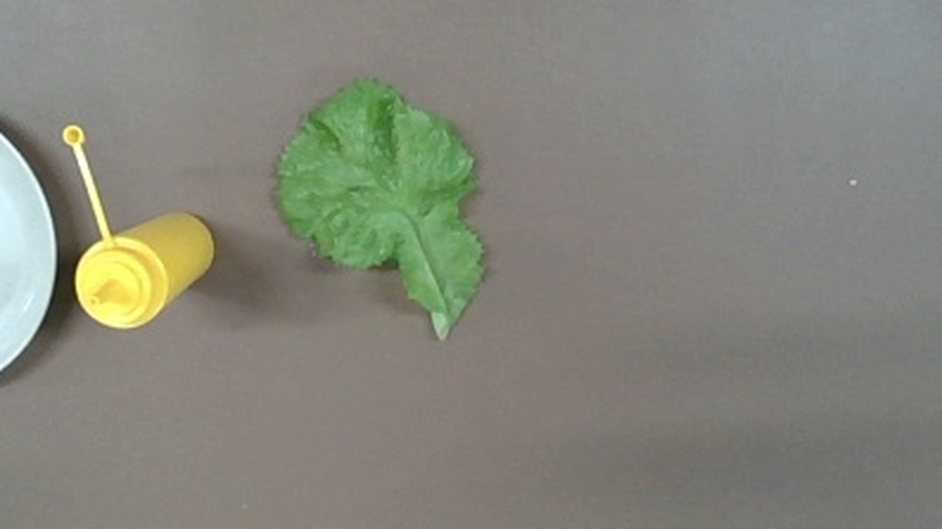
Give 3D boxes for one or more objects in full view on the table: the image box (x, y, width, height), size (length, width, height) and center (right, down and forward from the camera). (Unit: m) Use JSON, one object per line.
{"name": "yellow toy cup", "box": [76, 213, 138, 117], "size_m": [0.047, 0.046, 0.150], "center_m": [-0.178, -0.003, 0.512]}
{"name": "green lettuce leaf", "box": [278, 78, 206, 261], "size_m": [0.149, 0.108, 0.025], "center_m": [-0.046, -0.042, 0.583]}

